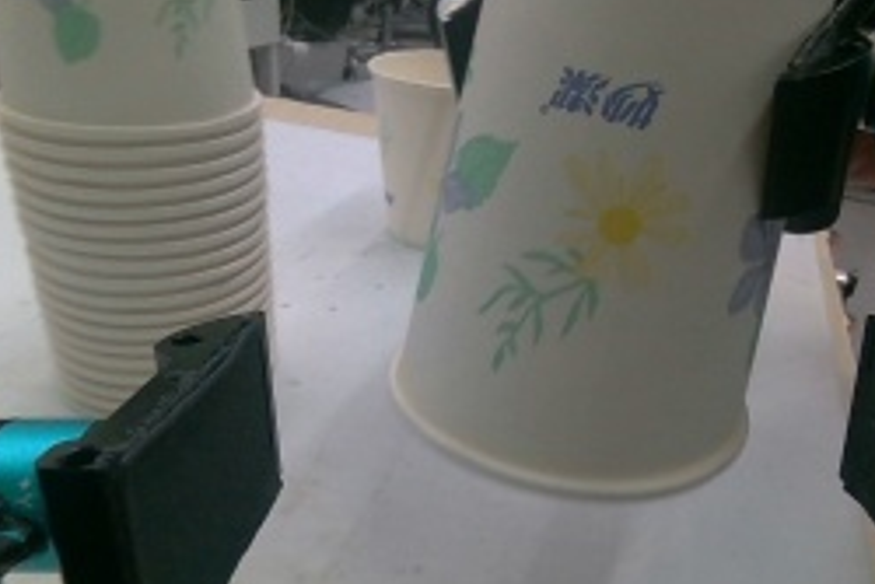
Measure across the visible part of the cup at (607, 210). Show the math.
Physical size ≈ 5.3 cm
Edge pixels: (446, 179), (775, 244)
Apparent size = √((775 - 446)² + (244 - 179)²) = 335 px
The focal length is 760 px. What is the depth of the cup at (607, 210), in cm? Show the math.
Depth = focal length × physical size / apparent size = 760 × 5.3 / 335 = 12.0 cm
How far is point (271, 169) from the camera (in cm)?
44.9
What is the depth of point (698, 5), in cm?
10.0
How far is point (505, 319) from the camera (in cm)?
11.9
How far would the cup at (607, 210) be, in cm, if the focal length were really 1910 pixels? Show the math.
Depth = focal length × physical size / apparent size = 1910 × 5.3 / 335 = 30.2 cm
